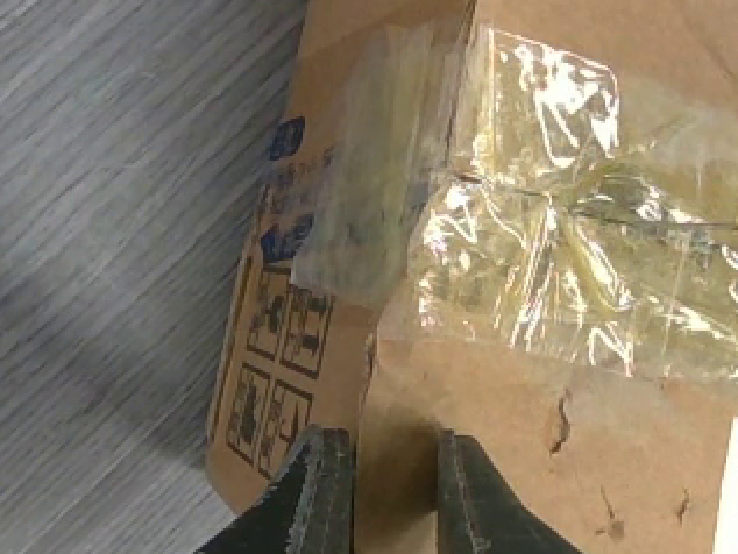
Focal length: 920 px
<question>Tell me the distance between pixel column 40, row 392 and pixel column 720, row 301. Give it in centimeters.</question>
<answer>14.8cm</answer>
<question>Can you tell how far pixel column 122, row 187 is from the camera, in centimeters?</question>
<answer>21.6cm</answer>
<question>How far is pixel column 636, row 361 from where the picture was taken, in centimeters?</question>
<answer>15.9cm</answer>
